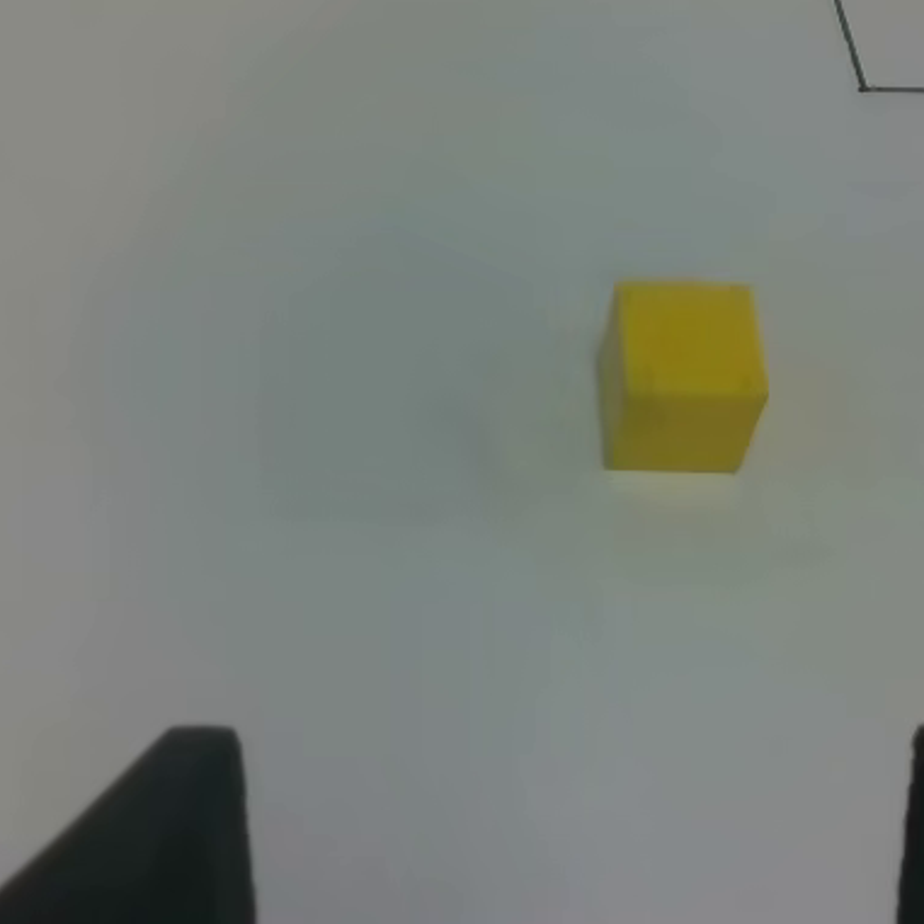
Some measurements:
The left/right displacement of the yellow cube located at (x=685, y=381) relative to the tool tip is 3.4 cm to the right.
